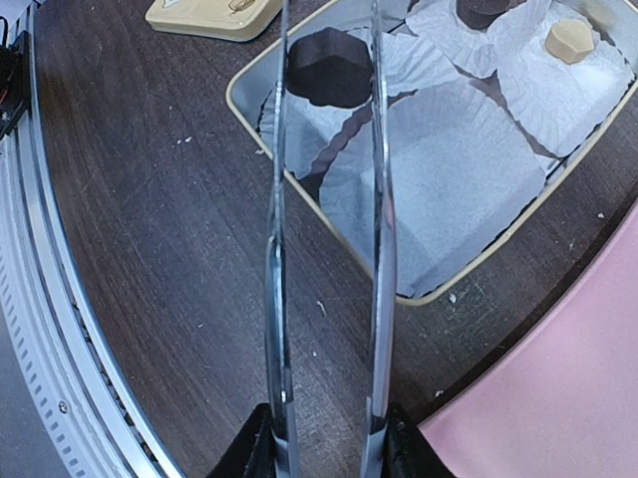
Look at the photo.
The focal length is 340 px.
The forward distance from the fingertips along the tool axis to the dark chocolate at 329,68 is 4.4cm.
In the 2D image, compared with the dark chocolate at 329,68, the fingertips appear lower.
